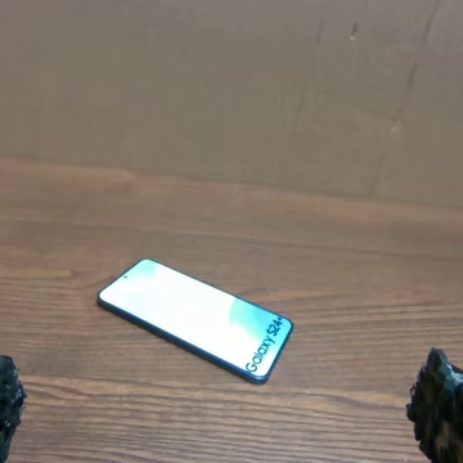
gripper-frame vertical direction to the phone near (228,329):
down
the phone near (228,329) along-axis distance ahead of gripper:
20.1 cm
